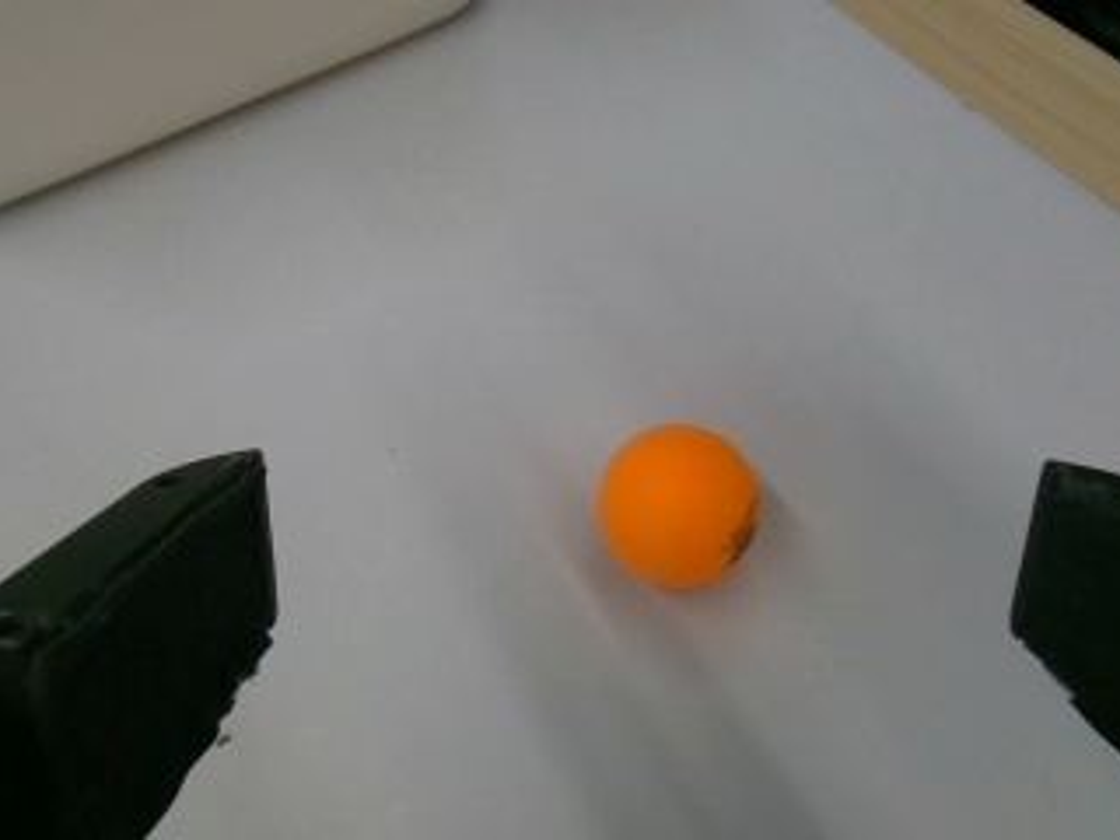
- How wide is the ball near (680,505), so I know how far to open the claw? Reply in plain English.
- Width-wise, the ball near (680,505) comes in at 0.038m.
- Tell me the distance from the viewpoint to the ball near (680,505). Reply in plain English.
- The ball near (680,505) appears at a camera distance of 0.174m.
